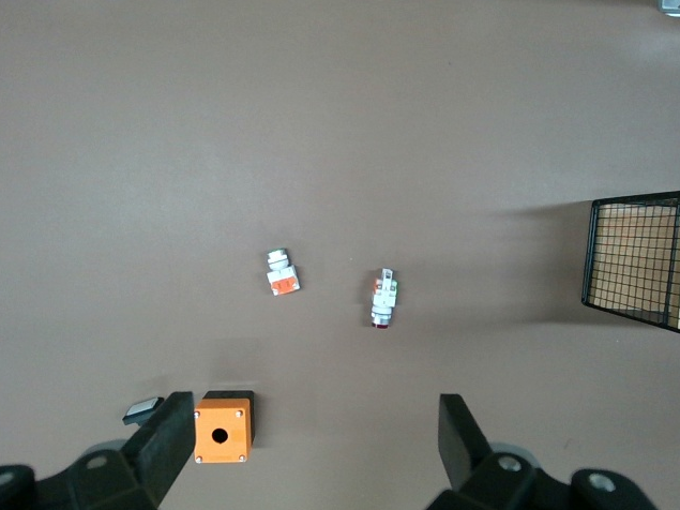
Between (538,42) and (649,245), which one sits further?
(538,42)

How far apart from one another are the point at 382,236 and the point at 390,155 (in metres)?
0.116

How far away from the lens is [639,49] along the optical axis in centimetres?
59.7

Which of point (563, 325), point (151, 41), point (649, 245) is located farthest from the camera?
point (563, 325)

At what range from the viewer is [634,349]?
627 millimetres

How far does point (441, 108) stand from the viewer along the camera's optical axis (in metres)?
0.596

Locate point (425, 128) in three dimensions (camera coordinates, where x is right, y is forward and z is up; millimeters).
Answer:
(123, 597, 182)

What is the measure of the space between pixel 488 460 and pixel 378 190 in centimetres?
51.6

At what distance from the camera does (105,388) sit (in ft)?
2.011

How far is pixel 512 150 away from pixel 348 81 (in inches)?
10.11

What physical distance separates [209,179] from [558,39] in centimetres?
54.0

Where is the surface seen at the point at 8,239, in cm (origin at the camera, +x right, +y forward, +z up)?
(-47.6, 59.3, 2.2)

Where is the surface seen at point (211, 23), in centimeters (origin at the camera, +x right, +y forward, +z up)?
(-17.9, 58.0, 32.3)

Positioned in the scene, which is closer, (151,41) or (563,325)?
(151,41)

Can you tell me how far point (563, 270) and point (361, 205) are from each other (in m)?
0.319

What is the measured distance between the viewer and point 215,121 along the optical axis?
589mm

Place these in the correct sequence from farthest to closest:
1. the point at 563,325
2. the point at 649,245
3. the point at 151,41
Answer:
the point at 563,325
the point at 151,41
the point at 649,245

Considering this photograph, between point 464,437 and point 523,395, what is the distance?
1.929 feet

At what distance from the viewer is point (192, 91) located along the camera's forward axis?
0.586 meters

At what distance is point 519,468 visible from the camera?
0.333 ft

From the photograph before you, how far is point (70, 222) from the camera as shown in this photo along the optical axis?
594mm

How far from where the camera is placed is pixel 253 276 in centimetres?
60.7

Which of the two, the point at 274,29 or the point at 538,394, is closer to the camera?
the point at 274,29
